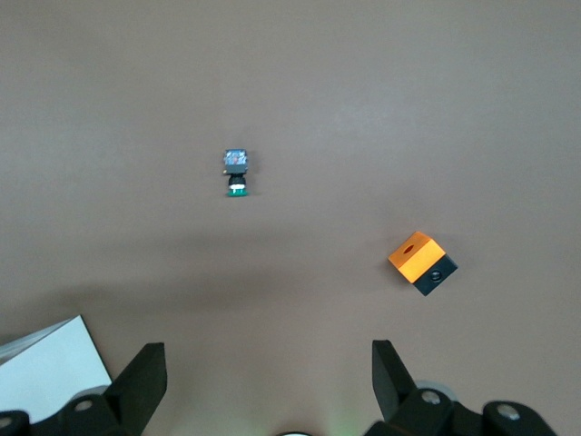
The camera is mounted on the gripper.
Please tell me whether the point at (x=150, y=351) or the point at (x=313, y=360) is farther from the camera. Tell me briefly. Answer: It's the point at (x=313, y=360).
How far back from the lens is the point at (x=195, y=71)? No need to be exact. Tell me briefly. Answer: 60 centimeters.
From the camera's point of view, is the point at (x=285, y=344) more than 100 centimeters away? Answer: no
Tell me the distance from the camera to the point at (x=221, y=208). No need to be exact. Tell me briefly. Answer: Around 63 centimeters.
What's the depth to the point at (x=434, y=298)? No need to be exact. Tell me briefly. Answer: 64 centimeters, roughly.
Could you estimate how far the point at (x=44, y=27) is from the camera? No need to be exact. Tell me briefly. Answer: The camera is 60 centimeters from the point at (x=44, y=27).
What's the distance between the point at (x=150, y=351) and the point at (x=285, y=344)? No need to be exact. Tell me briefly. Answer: Estimated: 56 centimeters.
